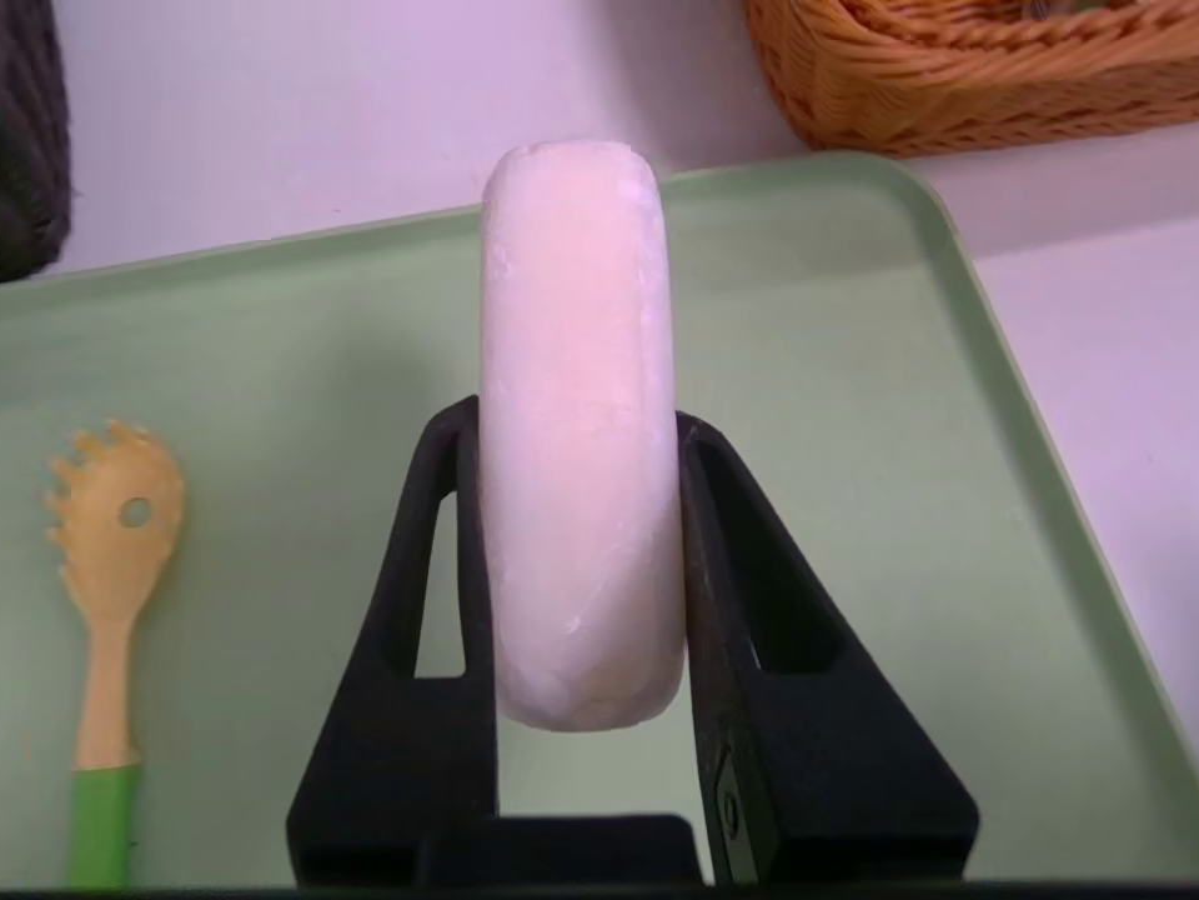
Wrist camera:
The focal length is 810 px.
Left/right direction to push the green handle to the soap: right.
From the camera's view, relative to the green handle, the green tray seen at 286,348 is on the right.
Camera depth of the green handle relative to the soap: farther.
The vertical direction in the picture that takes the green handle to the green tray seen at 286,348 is up.
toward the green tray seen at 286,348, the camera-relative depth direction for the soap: farther
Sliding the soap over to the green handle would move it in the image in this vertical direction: down.
